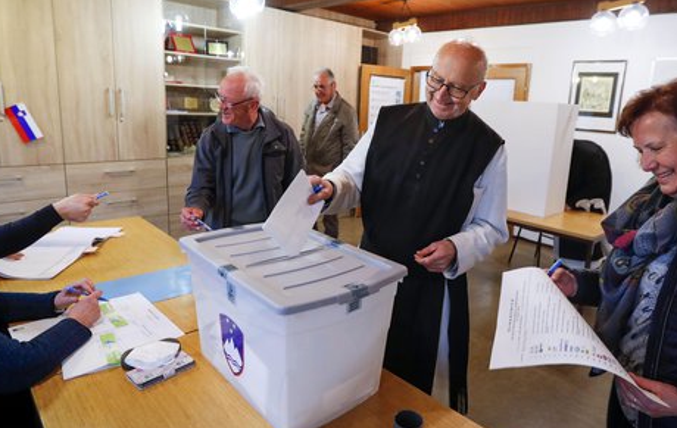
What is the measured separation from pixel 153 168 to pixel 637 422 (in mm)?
4265

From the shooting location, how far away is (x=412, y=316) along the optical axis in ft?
5.00

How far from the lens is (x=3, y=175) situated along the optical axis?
3639mm

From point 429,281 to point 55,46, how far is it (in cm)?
370

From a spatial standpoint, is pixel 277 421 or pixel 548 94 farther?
pixel 548 94

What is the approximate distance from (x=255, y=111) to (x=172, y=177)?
2.52 metres

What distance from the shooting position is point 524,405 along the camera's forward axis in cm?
232

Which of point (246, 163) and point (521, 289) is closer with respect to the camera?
point (521, 289)

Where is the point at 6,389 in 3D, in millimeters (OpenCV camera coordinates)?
(-698, 370, 1001)

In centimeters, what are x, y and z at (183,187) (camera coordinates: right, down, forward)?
(-154, -27, 458)

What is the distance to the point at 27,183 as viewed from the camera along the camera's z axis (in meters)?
3.74

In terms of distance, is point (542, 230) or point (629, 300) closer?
point (629, 300)

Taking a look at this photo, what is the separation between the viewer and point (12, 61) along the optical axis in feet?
11.6

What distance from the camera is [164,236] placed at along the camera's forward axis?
7.53ft

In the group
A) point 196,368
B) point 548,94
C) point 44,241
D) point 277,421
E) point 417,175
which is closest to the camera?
point 277,421

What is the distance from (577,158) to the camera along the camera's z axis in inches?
156

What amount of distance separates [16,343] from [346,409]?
2.48 ft

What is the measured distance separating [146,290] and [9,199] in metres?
2.82

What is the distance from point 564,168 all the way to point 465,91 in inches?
89.0

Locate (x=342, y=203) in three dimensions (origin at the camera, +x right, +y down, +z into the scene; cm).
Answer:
(2, -4, 163)

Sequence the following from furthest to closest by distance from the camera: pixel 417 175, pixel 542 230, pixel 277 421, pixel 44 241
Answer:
pixel 542 230 → pixel 44 241 → pixel 417 175 → pixel 277 421

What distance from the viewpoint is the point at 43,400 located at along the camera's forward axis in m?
1.04

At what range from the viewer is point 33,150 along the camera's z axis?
3.72 meters
